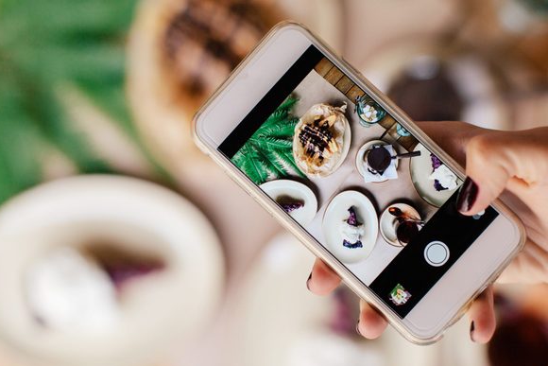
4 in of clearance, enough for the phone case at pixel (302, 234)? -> yep
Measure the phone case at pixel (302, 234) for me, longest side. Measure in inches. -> It's 5.5 in long.
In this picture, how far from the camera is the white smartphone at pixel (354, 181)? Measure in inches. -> I'd estimate 14.9 in.
